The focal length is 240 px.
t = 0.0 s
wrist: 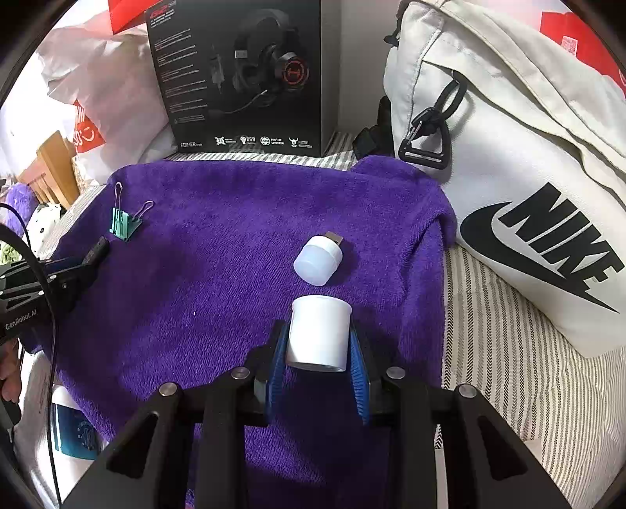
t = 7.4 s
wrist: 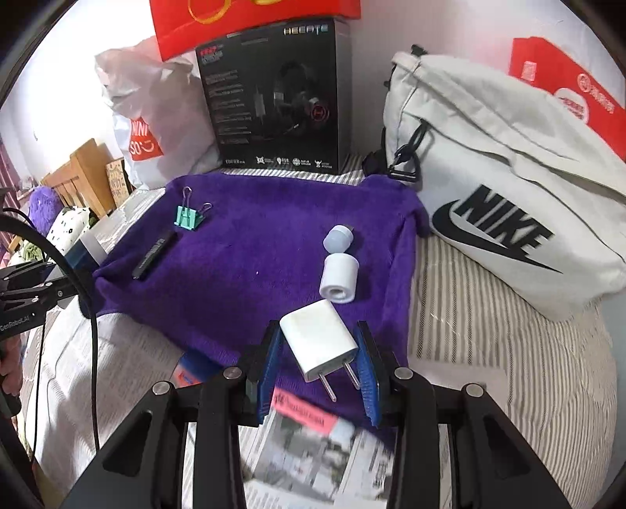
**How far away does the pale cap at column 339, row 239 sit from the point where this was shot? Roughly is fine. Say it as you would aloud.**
twenty-two centimetres

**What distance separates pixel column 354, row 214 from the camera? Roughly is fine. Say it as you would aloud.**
twenty-six centimetres

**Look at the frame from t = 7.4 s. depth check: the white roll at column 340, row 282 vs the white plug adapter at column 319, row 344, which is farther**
the white roll

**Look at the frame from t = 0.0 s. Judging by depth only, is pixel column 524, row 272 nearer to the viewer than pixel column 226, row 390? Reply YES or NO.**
NO

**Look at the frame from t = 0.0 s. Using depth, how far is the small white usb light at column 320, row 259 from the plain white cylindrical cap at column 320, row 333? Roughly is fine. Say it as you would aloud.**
five centimetres

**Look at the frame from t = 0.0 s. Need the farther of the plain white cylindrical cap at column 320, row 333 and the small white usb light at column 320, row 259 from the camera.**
the small white usb light

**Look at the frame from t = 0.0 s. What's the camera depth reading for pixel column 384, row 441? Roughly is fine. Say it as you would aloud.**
nine centimetres

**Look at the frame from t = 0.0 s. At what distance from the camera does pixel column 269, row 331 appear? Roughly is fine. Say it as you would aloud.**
thirteen centimetres

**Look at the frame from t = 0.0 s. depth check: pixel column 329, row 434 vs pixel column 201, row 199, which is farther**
pixel column 201, row 199

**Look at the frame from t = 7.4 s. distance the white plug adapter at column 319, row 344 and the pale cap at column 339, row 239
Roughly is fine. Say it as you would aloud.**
thirteen centimetres

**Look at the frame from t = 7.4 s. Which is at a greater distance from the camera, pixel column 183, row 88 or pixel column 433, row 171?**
pixel column 183, row 88

